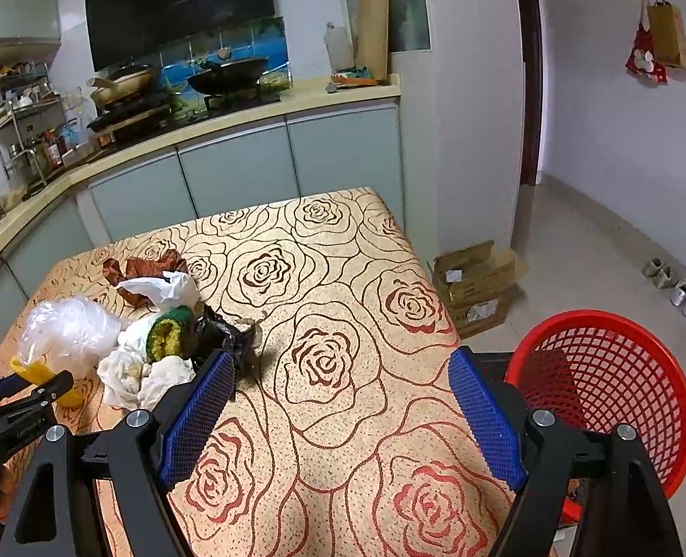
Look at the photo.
Prompt: Tell me how far into the scene the point at [319, 535] sits, measured from the camera. (in centimeters) Format: JSON
Response: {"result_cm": 14.3}

Prompt: What's the distance between the point at [425, 146] and the point at [501, 64] in centimeters? Format: JSON
Response: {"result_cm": 35.5}

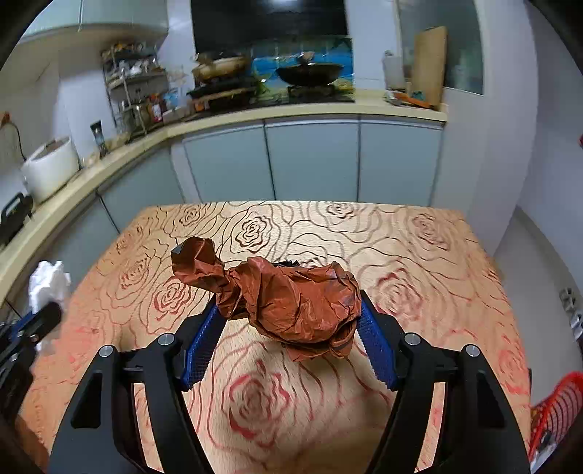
Prompt: Tell me how far into the scene the point at [436, 251] sits, measured from the camera. (in centimeters) Format: JSON
Response: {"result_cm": 25.1}

Prompt: What's the distance between the point at [219, 386] and the point at [333, 395] in centimeters? Format: JSON
Response: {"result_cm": 9.7}

